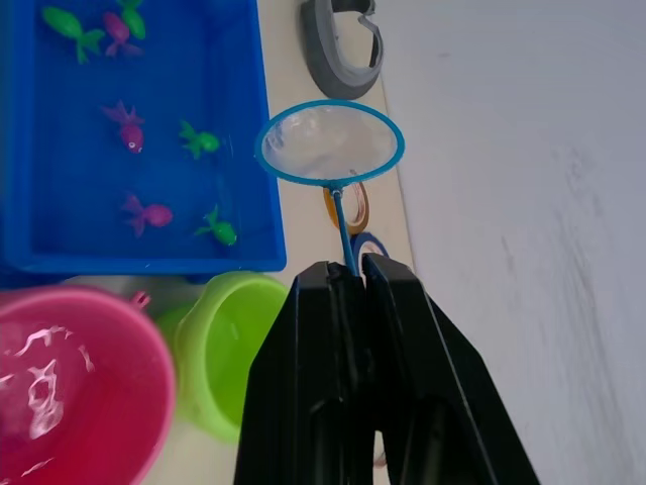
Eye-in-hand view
the spot at pixel (160, 214) depth (centimetres) = 29.3
depth order the spot at pixel (425, 260) vs the spot at pixel (95, 415) - farther = spot at pixel (425, 260)
the spot at pixel (327, 300) z distance from camera (centimetres) = 7.1
